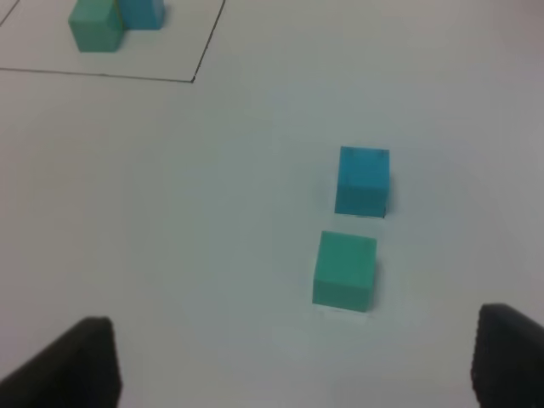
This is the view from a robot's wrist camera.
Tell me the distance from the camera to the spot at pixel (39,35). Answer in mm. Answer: around 598 mm
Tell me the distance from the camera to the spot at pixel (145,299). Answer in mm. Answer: around 389 mm
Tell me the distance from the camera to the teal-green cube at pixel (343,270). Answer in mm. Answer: around 359 mm
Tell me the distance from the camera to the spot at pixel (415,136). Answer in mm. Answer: around 490 mm
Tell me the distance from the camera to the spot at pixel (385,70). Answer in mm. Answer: around 550 mm
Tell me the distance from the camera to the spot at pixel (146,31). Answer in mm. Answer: around 601 mm
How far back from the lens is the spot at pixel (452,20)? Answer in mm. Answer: around 603 mm
